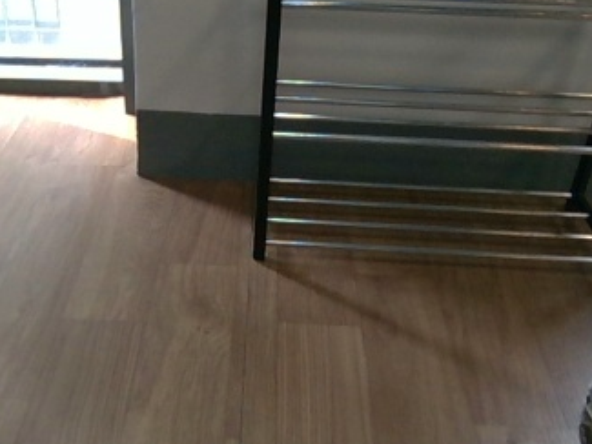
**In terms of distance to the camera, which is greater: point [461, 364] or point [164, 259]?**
Point [164, 259].

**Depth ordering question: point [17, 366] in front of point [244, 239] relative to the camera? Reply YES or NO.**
YES.

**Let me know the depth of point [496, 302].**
Roughly 0.946 meters.

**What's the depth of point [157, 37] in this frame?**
Roughly 1.089 meters.

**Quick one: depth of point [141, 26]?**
Roughly 1.078 meters.

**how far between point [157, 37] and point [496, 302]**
Roughly 0.614 meters.

